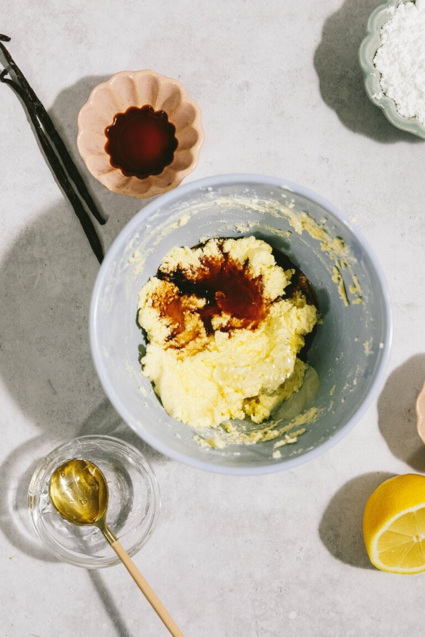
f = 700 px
Would a 7 centimeters slot accommodate the butter and sugar mixture widthwise? True or false?
Answer: false
Width of the clear glass dish located at [121, 504] please.
Answer: 9.4 centimeters
How about the light blue mixing bowl located at [306, 246], does it exceed 50 centimeters across? True or false?
Answer: false
Between the clear glass dish located at [121, 504] and the light blue mixing bowl located at [306, 246], what's the distance?
Answer: 22.7 centimeters
I'm curious how wide the scalloped bowl rim located at [168, 168] is.
Answer: 8.7 centimeters
